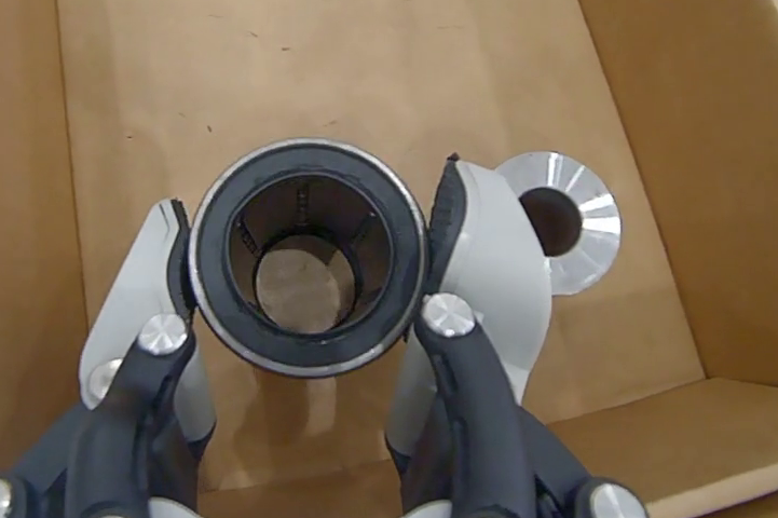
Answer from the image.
**Question:** Suppose the camera faces due south. Is the flange on the east or west side of the bearing?
1) west 2) east
**Answer:** 1

**Question:** Which way, rightward or leftward in the camera's view, must the flange be slid to knock into the bearing?
1) rightward 2) leftward
**Answer:** 2

